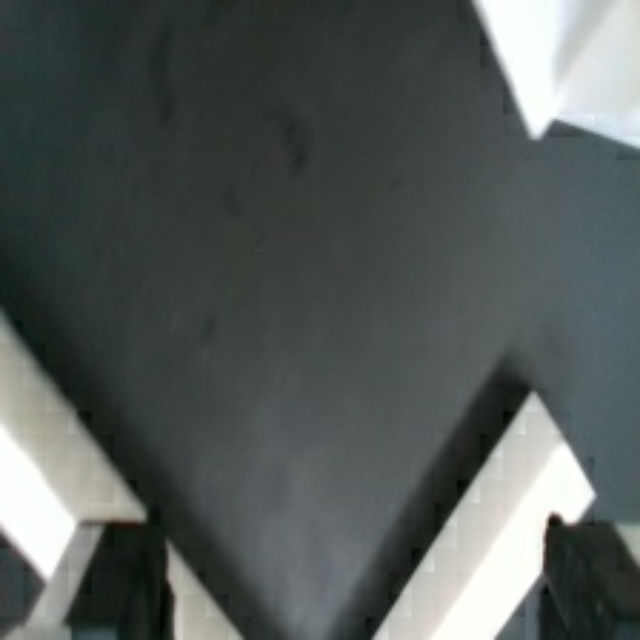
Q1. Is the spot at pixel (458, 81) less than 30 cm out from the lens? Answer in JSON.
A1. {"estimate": true}

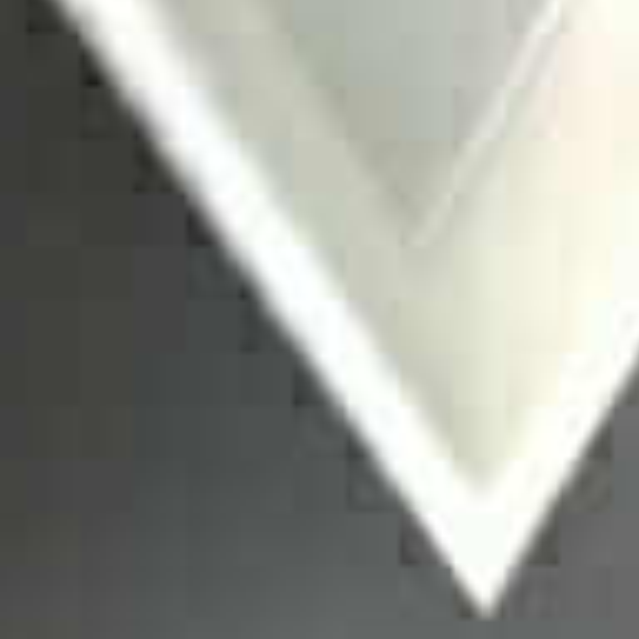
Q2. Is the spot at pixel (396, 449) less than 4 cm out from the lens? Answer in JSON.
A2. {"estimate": false}

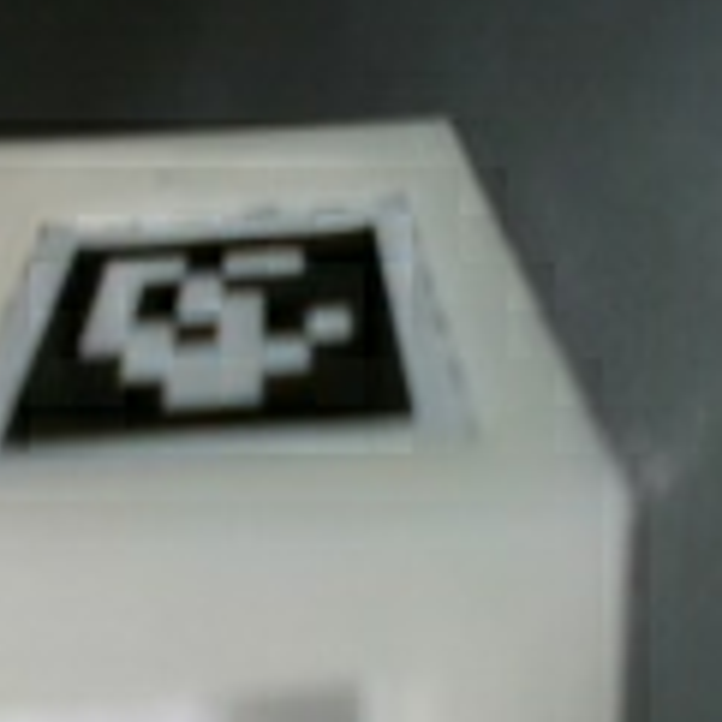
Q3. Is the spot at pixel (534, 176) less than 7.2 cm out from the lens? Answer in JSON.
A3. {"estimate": false}

